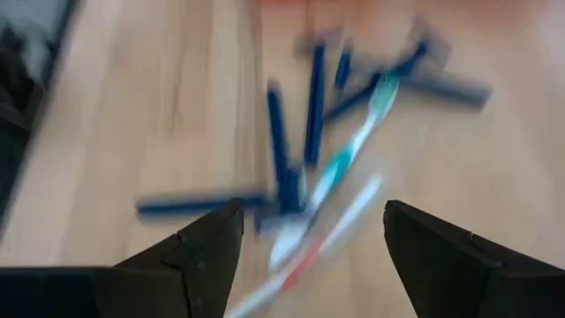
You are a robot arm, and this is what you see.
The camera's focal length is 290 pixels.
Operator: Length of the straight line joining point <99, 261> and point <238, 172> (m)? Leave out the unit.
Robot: 0.107
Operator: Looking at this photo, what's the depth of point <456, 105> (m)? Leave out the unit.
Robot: 0.221
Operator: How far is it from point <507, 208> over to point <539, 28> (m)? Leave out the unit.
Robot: 0.176
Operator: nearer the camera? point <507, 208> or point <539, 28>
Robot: point <507, 208>
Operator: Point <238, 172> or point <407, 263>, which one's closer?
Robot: point <407, 263>
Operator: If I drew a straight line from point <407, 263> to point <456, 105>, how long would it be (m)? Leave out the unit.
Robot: 0.181
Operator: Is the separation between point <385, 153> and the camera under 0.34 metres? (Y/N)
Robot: Y.
